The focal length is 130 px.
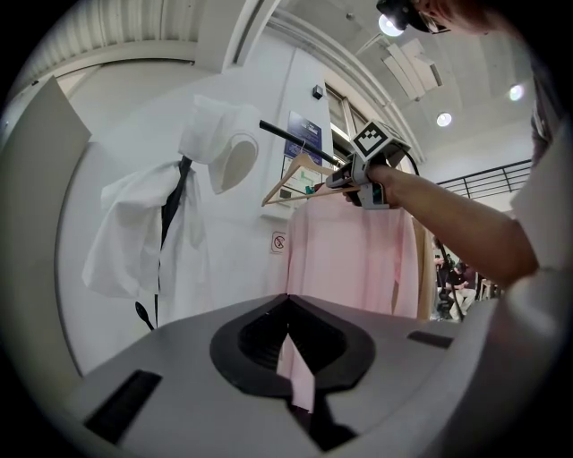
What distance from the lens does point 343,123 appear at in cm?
201.7

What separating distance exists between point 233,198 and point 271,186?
0.668ft

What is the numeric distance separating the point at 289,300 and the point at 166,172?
29.8 cm

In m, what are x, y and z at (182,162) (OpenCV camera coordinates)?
(-0.230, -0.147, 0.236)

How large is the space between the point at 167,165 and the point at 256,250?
1.638ft

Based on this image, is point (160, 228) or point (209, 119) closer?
point (160, 228)

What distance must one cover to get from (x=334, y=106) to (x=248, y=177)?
278.6 cm

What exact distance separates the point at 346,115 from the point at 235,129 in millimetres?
2963

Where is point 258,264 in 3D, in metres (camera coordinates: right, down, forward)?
(-0.136, 0.173, 0.632)

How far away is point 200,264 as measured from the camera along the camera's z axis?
0.22 meters

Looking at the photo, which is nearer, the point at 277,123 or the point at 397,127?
the point at 277,123

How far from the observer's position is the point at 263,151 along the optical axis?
27.88 inches

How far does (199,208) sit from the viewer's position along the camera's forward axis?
9.66 inches

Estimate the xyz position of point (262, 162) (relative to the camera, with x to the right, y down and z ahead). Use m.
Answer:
(-0.132, -0.368, 0.698)

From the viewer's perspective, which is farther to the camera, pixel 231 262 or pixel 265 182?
pixel 265 182

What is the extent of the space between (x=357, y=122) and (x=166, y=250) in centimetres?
355.4

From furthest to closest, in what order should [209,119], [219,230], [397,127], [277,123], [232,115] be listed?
[397,127] > [277,123] > [219,230] > [232,115] > [209,119]

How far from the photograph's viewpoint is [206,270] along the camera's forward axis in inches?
9.14

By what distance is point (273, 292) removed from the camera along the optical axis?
64.9 centimetres

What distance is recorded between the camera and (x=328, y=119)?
1051 millimetres

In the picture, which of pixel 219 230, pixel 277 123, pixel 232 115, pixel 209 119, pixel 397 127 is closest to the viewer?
pixel 209 119

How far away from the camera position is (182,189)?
242 mm

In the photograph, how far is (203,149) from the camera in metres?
0.24
